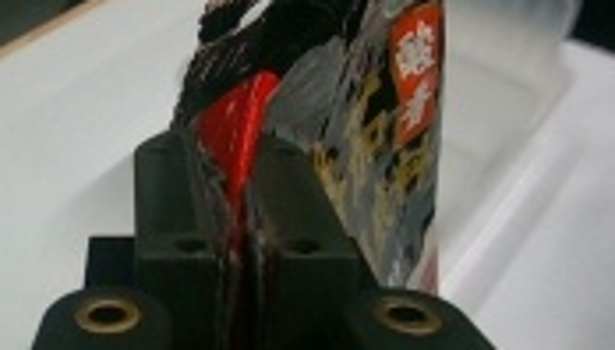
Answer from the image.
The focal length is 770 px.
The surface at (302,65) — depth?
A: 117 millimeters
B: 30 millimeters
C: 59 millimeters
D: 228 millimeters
A
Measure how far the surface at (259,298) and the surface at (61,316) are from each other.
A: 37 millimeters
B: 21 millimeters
B
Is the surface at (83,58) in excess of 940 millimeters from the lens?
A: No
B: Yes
A
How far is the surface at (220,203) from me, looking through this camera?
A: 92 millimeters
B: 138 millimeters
A
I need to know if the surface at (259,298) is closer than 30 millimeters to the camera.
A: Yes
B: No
B
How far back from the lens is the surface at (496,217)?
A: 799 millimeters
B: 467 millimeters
B
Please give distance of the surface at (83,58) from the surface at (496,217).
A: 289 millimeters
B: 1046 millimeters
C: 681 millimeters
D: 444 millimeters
A
